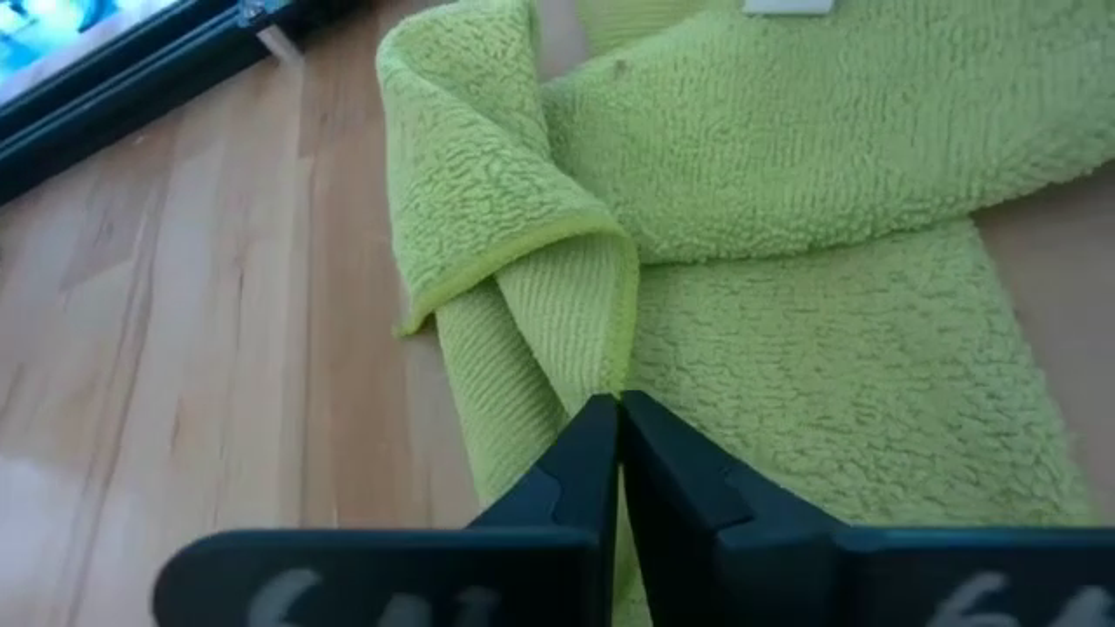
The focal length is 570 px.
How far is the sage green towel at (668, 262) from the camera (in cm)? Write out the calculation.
True size ≈ 13.0 cm
Edge pixels: (399, 262), (988, 262)
Size in the image = 988 − 399 = 589 px
Distance from the camera = focal length × true size / size in the image = 570 × 13.0 / 589 = 12.6 cm
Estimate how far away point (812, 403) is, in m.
0.115
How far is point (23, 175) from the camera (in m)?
0.317
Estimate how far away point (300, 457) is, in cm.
15.7
